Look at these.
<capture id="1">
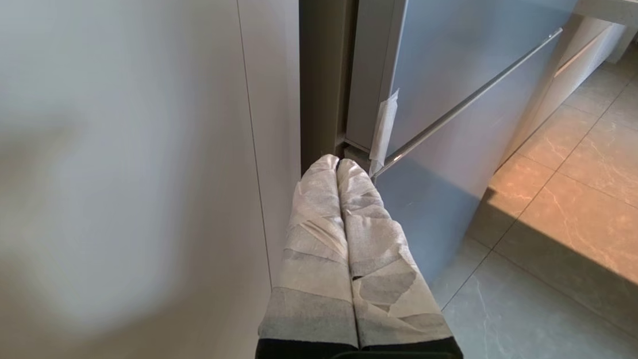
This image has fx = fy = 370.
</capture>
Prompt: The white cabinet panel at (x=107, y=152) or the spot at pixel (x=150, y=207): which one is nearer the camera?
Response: the white cabinet panel at (x=107, y=152)

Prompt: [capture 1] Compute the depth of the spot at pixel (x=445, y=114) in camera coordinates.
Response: 515 mm

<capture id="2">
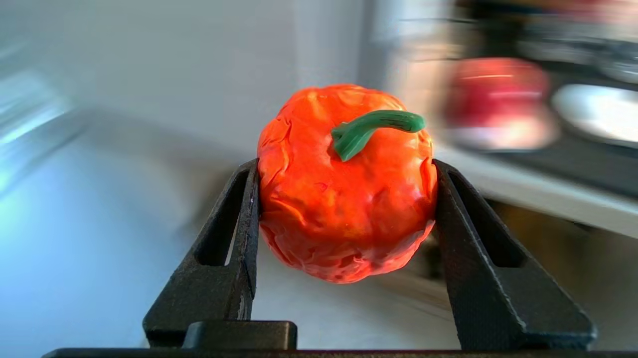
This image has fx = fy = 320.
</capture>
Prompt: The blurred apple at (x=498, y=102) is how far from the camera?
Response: 390 mm

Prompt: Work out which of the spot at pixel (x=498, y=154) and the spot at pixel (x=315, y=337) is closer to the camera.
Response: the spot at pixel (x=498, y=154)

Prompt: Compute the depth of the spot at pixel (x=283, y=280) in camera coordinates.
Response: 1113 mm

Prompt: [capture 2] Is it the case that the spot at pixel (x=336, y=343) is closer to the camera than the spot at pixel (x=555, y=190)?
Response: nope

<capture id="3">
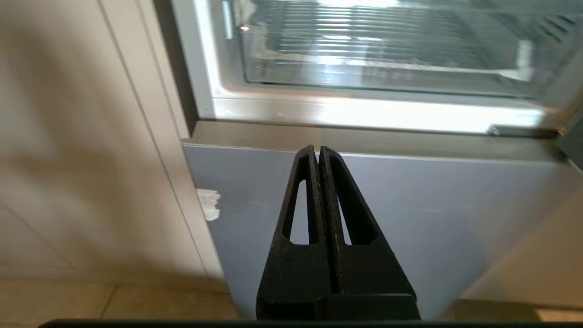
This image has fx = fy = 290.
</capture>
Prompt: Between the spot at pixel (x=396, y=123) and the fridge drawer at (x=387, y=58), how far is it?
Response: 101 mm

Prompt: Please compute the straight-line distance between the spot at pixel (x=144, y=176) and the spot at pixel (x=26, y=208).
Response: 379 mm

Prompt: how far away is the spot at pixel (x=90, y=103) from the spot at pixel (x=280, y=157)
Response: 339 mm

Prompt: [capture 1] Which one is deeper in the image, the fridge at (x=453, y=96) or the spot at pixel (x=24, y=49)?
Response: the fridge at (x=453, y=96)

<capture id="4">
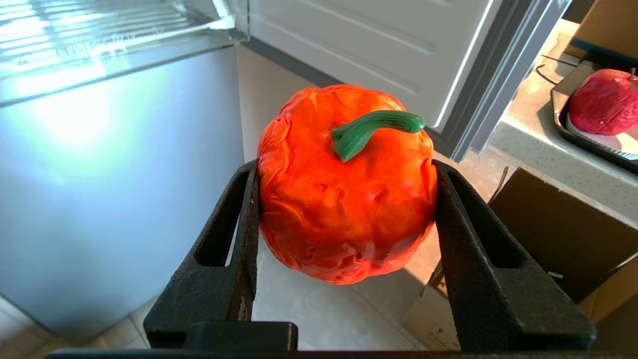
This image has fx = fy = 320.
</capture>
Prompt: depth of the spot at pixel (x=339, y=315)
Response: 1030 mm

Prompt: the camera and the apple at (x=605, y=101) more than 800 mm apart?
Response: nope

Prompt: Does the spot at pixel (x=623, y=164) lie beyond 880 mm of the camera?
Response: nope

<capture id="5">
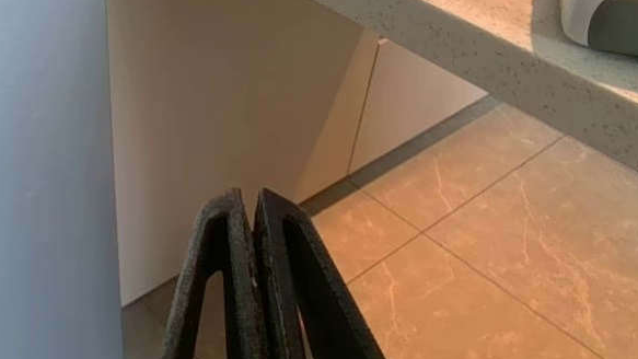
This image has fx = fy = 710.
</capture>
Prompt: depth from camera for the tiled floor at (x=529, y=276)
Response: 1445 mm

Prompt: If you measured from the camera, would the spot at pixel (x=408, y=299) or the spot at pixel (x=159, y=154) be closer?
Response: the spot at pixel (x=159, y=154)

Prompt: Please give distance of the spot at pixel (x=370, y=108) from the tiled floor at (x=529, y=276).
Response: 448 mm

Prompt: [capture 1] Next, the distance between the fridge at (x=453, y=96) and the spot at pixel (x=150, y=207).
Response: 384 mm

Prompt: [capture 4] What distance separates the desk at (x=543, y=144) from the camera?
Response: 404 mm

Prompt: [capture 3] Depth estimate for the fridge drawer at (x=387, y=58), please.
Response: 457 mm

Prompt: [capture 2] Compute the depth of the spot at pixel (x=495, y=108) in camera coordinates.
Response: 392 mm

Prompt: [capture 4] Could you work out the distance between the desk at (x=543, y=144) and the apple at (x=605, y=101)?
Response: 89 mm

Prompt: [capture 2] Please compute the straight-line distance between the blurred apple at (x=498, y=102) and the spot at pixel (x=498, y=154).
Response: 63 mm

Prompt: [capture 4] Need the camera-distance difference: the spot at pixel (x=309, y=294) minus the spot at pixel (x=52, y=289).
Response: 349 mm

